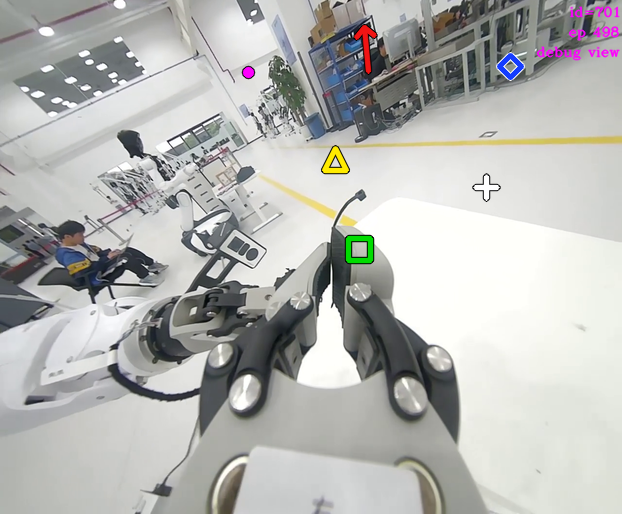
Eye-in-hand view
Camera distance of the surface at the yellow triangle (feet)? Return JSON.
{"value_ft": 11.8}
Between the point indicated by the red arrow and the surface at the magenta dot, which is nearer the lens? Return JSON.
{"value": "point indicated by the red arrow"}
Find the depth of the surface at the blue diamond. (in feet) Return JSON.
{"value_ft": 9.8}
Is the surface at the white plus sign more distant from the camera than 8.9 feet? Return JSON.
{"value": false}
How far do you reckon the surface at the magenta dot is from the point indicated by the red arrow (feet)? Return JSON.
{"value_ft": 10.7}
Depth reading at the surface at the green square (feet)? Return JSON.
{"value_ft": 0.3}
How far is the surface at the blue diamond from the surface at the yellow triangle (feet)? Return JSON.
{"value_ft": 8.8}
